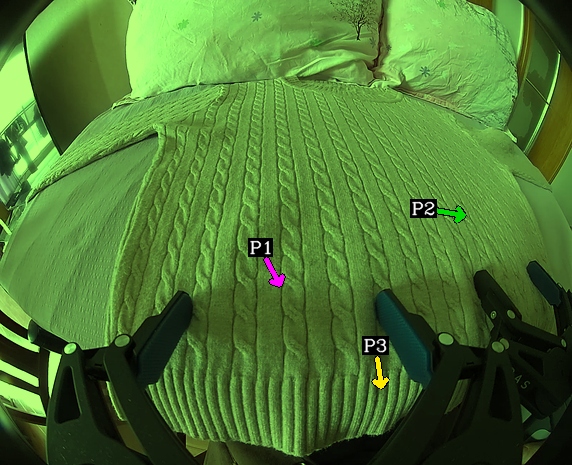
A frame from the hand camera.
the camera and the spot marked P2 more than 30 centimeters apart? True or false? False
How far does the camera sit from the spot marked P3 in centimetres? 8.6 centimeters
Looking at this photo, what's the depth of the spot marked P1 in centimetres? 11.9 centimeters
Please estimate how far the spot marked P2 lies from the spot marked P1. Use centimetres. 17.5 centimeters
